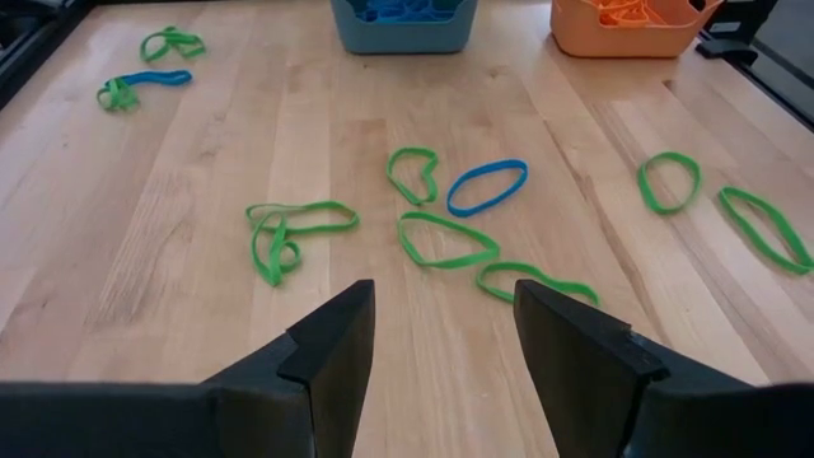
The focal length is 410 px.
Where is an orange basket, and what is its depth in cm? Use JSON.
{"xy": [600, 27], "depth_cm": 40.3}
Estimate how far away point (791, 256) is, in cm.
27.1
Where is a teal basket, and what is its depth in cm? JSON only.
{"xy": [436, 37], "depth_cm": 42.0}
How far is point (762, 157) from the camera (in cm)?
33.5
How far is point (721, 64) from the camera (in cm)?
43.2
